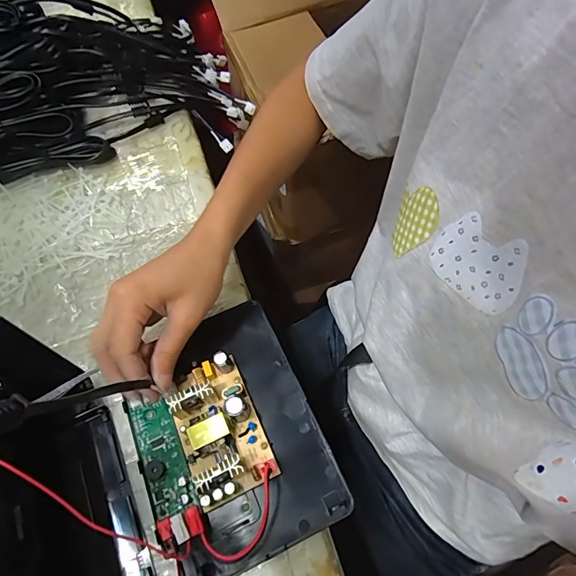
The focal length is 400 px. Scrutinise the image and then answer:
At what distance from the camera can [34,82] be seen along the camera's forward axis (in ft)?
1.471

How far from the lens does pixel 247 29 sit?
0.709 meters

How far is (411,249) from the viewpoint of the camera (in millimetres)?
291

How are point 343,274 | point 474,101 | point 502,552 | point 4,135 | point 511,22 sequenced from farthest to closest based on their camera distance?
point 343,274, point 4,135, point 502,552, point 474,101, point 511,22

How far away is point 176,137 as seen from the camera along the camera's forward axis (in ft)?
1.639

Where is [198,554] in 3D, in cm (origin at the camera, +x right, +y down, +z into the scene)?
(-6.3, 18.7, 27.9)

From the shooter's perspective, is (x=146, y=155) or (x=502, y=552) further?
(x=146, y=155)

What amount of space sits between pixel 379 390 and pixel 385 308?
0.383ft

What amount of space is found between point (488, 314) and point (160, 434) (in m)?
0.250

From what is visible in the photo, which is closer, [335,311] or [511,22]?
[511,22]

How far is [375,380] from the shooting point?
1.357 ft

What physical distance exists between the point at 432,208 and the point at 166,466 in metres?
0.266

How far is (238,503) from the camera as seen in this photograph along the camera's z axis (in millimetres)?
288

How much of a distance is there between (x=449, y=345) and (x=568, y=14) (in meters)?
0.197

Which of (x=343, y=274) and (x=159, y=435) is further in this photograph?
(x=343, y=274)

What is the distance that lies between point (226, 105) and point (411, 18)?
1.131 feet

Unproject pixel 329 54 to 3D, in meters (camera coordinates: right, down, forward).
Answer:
(0.037, -0.210, 0.359)

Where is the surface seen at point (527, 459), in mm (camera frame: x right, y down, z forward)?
(131, 94, 218)

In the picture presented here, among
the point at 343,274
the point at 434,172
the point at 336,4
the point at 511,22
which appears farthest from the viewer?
the point at 343,274

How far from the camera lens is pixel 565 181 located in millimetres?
193

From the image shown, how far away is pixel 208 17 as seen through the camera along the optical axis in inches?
47.69

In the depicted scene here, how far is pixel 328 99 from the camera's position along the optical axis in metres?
0.382
